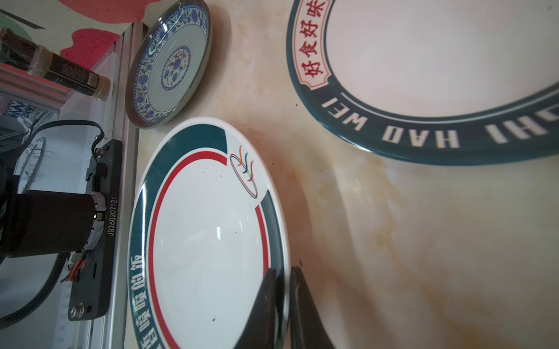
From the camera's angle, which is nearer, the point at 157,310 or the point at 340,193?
the point at 340,193

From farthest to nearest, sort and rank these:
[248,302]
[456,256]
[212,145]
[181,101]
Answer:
[181,101]
[212,145]
[248,302]
[456,256]

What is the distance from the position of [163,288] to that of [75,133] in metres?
0.39

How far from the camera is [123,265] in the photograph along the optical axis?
22.2cm

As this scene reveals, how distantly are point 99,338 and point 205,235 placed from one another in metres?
0.19

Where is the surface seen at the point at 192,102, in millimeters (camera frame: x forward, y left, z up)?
(210, 97, 64)

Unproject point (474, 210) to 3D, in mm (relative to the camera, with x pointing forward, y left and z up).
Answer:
(90, -88, -19)

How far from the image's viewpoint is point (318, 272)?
0.12 metres

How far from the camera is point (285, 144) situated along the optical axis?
145mm

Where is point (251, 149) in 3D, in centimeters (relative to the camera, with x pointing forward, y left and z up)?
(11.3, 1.8, 0.9)

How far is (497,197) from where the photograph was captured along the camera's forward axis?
0.09m

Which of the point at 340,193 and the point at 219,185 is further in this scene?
the point at 219,185

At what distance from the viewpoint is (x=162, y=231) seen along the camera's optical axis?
0.571 feet

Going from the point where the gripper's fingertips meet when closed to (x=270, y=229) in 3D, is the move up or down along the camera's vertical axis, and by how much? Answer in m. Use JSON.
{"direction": "up", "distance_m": 0.018}

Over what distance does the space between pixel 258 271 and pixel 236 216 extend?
1.41 inches

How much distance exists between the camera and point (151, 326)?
6.04 inches

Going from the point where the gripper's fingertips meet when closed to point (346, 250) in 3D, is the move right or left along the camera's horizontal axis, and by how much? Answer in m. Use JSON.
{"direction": "right", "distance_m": 0.037}

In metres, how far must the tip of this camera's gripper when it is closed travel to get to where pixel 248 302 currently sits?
0.04

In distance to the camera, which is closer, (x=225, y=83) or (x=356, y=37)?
(x=356, y=37)

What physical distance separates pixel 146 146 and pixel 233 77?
5.51 inches

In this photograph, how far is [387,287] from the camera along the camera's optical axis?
99 millimetres

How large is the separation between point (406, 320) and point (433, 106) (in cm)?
10.0

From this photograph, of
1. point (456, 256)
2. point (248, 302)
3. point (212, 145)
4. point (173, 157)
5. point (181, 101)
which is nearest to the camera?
point (456, 256)

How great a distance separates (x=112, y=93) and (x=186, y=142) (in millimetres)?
284

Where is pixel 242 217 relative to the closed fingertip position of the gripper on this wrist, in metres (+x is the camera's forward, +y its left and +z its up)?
(0.037, 0.026, 0.019)

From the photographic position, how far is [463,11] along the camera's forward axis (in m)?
0.10

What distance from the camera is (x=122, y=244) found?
0.23 m
